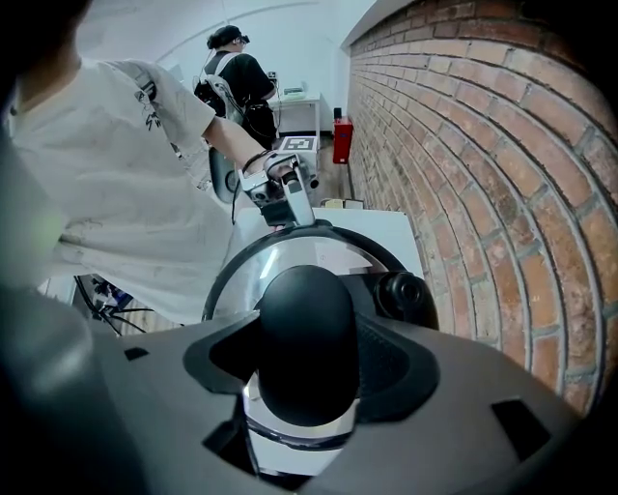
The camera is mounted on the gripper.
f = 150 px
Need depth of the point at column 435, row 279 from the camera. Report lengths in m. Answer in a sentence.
In camera coordinates, the point at column 435, row 279 has a depth of 0.310 meters.
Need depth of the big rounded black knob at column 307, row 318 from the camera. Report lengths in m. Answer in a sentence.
In camera coordinates, the big rounded black knob at column 307, row 318 has a depth of 0.092 meters.
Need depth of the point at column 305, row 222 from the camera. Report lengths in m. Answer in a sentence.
In camera coordinates, the point at column 305, row 222 has a depth of 0.193 meters.
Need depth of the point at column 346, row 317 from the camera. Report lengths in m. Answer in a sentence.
In camera coordinates, the point at column 346, row 317 has a depth of 0.094 meters.
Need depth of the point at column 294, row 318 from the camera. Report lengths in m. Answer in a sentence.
In camera coordinates, the point at column 294, row 318 has a depth of 0.093 meters.
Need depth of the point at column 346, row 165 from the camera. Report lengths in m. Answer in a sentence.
In camera coordinates, the point at column 346, row 165 has a depth of 1.816 meters.
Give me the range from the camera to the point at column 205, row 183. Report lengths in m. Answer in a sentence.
The point at column 205, row 183 sits 1.777 meters from the camera.
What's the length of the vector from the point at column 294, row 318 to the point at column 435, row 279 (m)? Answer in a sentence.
Taking depth into account, the point at column 294, row 318 and the point at column 435, row 279 are 0.407 meters apart.
